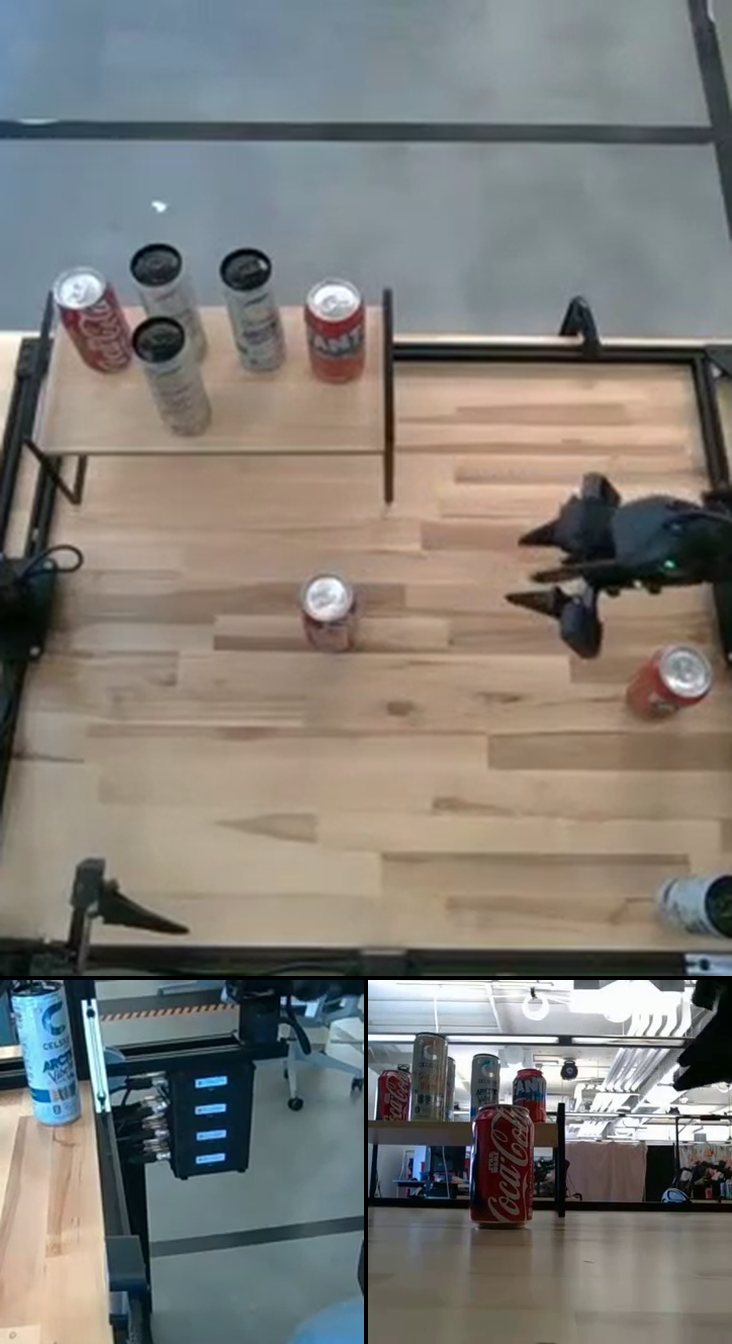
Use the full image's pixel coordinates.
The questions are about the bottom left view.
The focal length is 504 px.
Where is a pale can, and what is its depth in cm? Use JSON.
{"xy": [45, 1050], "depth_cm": 56.0}
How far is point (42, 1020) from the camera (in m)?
0.541
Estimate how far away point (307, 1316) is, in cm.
140.9
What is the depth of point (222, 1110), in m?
0.757
